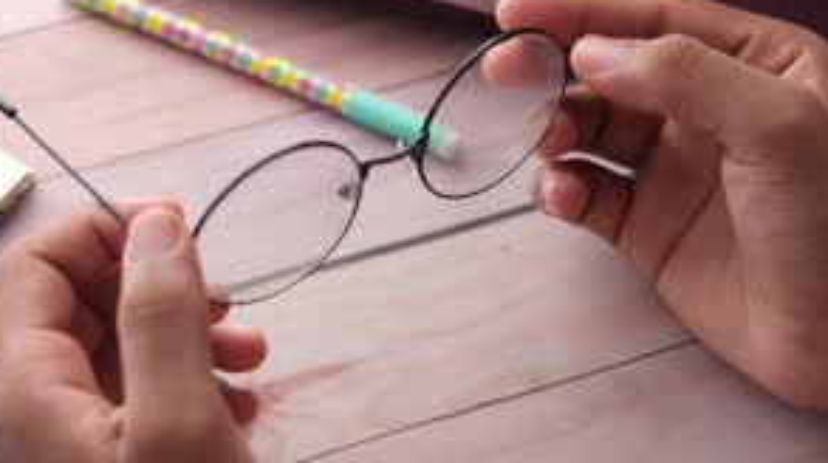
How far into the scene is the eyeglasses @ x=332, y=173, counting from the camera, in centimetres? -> 56.3 centimetres
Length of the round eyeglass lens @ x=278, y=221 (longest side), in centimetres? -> 5.1 centimetres
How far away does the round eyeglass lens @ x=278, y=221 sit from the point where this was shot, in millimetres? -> 567 millimetres
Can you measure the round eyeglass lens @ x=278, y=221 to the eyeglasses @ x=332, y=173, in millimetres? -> 20 millimetres
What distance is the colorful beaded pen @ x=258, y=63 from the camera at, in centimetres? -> 59.8 centimetres
